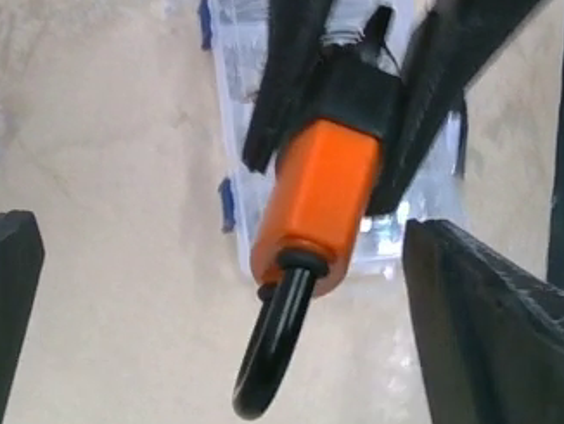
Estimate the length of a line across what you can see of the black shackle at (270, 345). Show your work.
True size ≈ 3.4 cm
Edges: (243, 418), (305, 253)
Apparent size = sqrt((305 - 243)^2 + (418 - 253)^2) = 176 px
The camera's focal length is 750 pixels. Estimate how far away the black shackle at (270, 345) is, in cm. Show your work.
Distance from the camera = focal length * true size / apparent size = 750 * 3.4 / 176 = 14.5 cm
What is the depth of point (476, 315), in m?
0.102
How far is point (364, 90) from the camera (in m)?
0.160
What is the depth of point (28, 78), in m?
0.466
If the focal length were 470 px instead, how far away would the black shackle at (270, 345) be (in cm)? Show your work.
Distance from the camera = focal length * true size / apparent size = 470 * 3.4 / 176 = 9.1 cm
